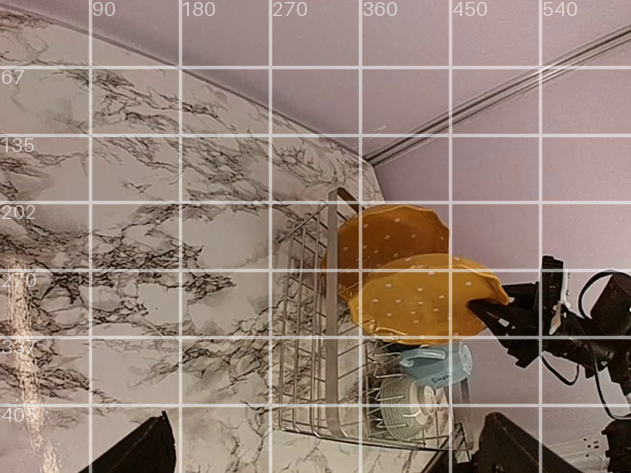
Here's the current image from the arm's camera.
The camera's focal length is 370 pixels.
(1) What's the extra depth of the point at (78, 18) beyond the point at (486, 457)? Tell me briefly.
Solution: Just about 27 cm.
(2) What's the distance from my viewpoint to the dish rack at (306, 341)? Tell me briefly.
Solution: 48 cm from the camera.
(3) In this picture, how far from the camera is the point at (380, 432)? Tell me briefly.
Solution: Estimated at 51 cm.
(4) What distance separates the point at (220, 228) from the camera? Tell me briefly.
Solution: Depth: 43 cm.
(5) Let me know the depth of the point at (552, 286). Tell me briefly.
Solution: Around 32 cm.
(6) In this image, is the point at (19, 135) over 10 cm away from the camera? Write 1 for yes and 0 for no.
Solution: 1
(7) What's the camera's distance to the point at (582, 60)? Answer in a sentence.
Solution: I'd estimate 68 cm.
